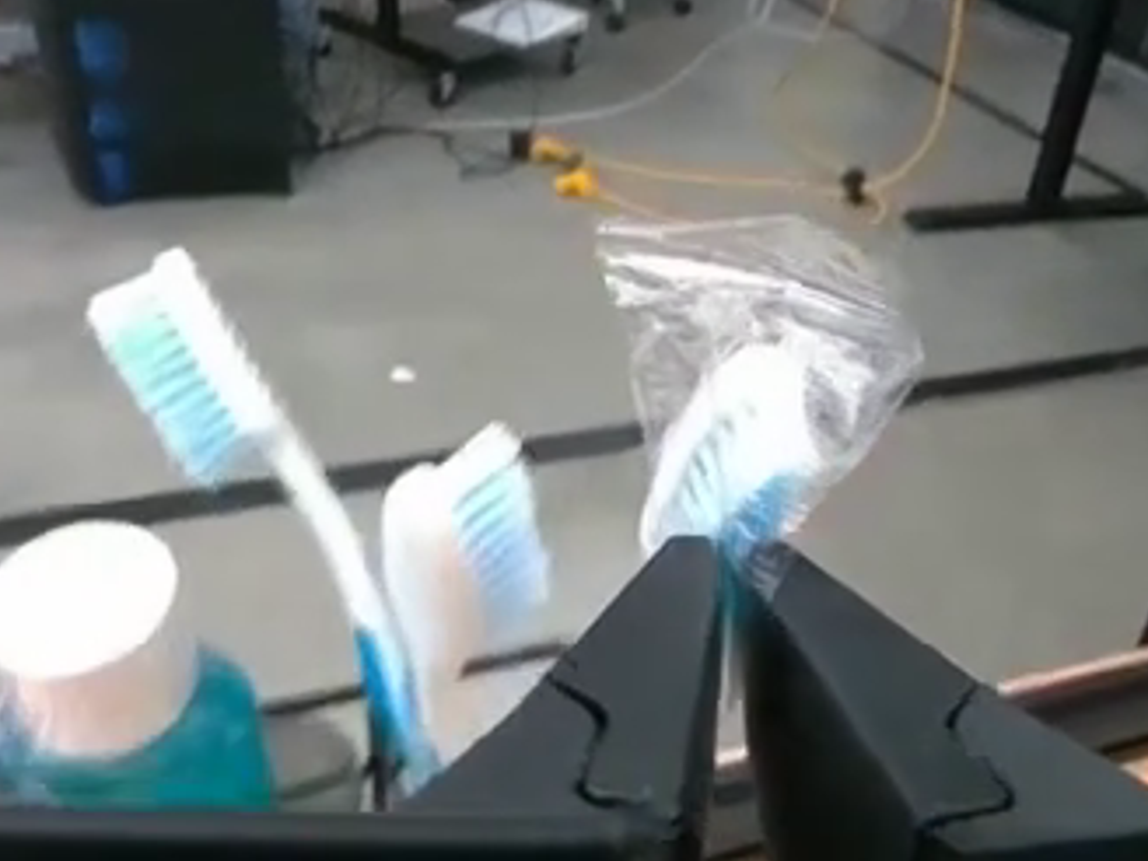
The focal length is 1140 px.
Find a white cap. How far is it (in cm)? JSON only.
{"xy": [89, 645], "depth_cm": 13.7}
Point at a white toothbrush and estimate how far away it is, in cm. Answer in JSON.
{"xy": [460, 540], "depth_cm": 12.2}
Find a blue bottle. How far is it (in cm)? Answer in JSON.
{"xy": [120, 729], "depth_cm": 14.3}
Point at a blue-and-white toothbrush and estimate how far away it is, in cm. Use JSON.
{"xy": [166, 337], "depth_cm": 16.1}
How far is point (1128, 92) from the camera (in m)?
3.81
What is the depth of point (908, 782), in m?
0.06
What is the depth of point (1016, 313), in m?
2.42
